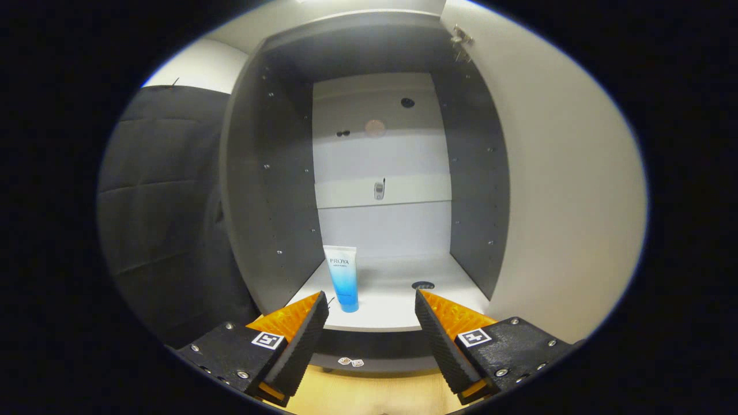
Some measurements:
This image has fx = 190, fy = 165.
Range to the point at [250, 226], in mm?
Around 220 millimeters

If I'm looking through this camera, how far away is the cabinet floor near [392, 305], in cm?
Around 27.4 centimeters

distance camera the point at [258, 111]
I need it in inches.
Around 8.6 inches

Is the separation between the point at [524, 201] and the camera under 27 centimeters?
Yep

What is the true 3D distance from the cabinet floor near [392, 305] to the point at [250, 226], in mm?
Around 256 millimeters

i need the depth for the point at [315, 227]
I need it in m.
Around 0.462 meters

